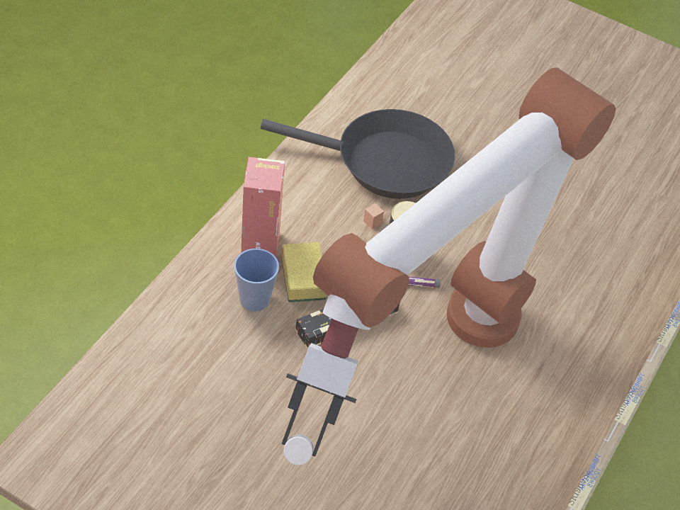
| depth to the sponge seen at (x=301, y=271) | 2.30 meters |
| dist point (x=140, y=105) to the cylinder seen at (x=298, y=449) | 2.04 meters |
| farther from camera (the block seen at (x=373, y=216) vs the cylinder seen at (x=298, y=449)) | the block |
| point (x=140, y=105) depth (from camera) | 3.77 meters |
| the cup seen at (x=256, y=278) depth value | 2.29 meters |
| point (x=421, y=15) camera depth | 2.86 meters |
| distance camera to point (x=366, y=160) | 2.54 meters |
